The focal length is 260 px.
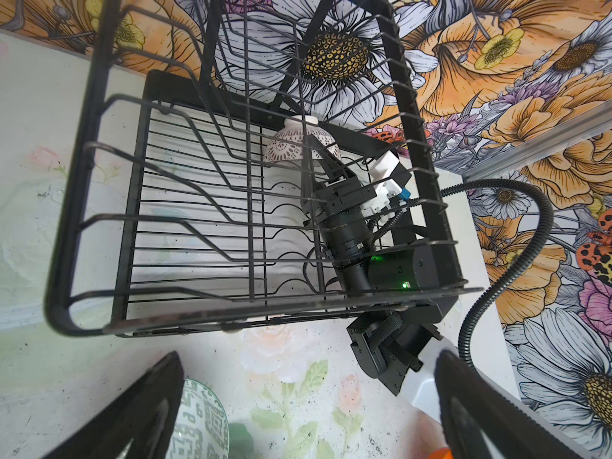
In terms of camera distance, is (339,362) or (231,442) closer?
(231,442)

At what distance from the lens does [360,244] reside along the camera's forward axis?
294 mm

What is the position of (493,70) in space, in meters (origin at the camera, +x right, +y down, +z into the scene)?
(0.315, -0.249, 0.418)

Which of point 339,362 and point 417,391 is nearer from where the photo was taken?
point 417,391

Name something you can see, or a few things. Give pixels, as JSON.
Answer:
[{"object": "rack", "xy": [207, 316]}]

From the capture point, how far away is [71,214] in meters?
0.088

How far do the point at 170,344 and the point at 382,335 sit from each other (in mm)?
235

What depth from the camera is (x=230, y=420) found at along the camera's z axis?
30.4 cm

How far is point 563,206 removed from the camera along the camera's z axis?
578 mm

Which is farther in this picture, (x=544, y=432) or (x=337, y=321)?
(x=337, y=321)

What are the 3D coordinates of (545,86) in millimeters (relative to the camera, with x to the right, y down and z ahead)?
(441, -246, 459)

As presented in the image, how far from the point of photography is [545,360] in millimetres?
592

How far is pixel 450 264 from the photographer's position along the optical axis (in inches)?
7.16

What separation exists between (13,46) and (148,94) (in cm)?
16.6

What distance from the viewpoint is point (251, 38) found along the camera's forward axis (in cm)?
34.6

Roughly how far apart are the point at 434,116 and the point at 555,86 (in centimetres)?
21.0

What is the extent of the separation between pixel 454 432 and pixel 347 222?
0.216m

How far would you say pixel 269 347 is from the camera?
1.137ft
